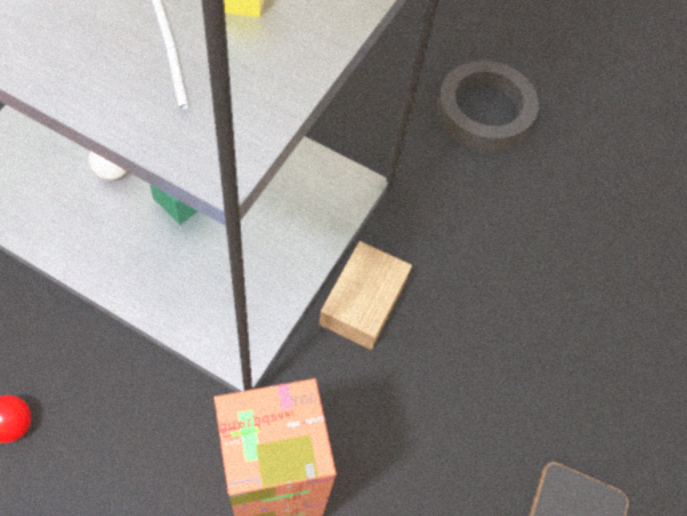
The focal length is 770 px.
Input: What is the direct line distance between the spot at pixel 203,123 and the ball seen at 5,419? Reply in plain English.
Output: Estimated: 0.354 m.
Input: What is the direct line distance between the spot at pixel 567,79 and the spot at pixel 183,208? Reply in plain English.
Output: Estimated: 0.476 m.
Input: From where this photo was taken, how far away is the spot at pixel 314,424? Reply in plain English.
Output: About 0.494 m from the camera.
